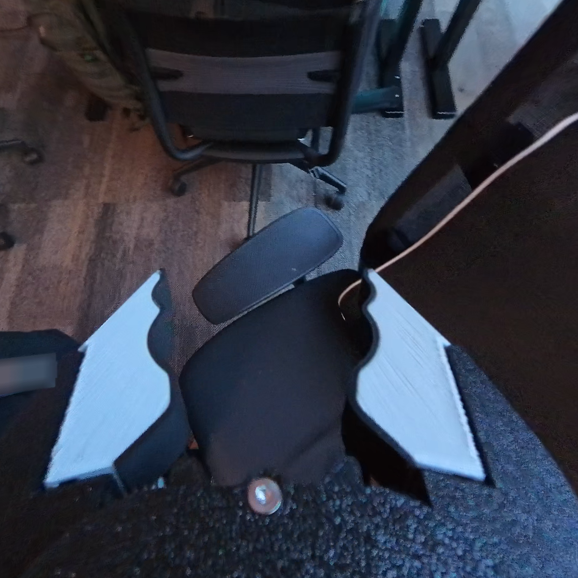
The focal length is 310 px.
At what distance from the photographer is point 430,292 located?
37.4cm

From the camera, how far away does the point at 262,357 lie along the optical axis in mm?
566

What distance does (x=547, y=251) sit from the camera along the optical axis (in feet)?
0.918

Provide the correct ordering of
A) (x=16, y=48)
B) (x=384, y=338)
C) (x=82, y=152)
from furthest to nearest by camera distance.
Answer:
(x=16, y=48), (x=82, y=152), (x=384, y=338)

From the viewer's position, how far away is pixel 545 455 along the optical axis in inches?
2.56

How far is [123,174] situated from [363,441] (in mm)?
1455

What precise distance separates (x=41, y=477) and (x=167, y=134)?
34.54 inches

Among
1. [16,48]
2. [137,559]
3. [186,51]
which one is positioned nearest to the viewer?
[137,559]

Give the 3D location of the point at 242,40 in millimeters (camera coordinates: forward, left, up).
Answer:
(576, 90, 458)

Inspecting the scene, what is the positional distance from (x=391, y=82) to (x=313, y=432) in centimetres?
144.7

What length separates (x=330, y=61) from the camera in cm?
63.5

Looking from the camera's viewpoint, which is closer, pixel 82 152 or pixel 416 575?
pixel 416 575

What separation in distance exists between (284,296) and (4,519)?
1.838 feet

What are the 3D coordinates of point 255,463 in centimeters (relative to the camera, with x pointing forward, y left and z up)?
(51.0, 6.0, -30.0)

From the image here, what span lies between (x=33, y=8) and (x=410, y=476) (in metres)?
1.310

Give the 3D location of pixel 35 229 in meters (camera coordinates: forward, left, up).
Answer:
(1.137, 0.999, 0.233)

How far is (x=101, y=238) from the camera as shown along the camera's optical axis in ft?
3.729

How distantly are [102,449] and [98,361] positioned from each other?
28 millimetres

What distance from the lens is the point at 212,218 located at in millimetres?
1186

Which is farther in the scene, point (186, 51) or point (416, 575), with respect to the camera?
point (186, 51)

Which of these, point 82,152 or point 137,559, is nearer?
point 137,559

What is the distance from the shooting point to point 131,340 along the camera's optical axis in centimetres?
8.7

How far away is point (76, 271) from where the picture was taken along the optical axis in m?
1.089
